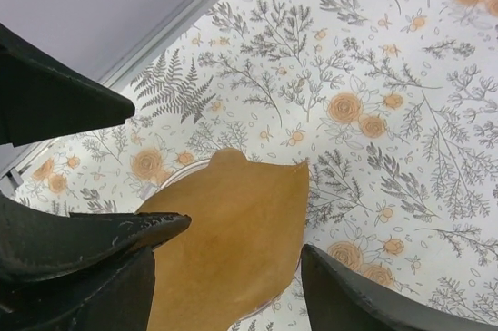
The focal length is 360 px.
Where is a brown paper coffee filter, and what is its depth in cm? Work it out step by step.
Location: (233, 261)
Opposite edges: (220, 151), (231, 324)
Apparent size = sqrt((231 - 220)**2 + (324 - 151)**2) = 173 px
True size ~ 8.9 cm
Depth = focal length * true size / apparent size = 360 * 8.9 / 173 = 18.5 cm
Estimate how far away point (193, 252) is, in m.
0.183
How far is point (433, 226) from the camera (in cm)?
38.7
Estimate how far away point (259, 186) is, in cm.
18.0
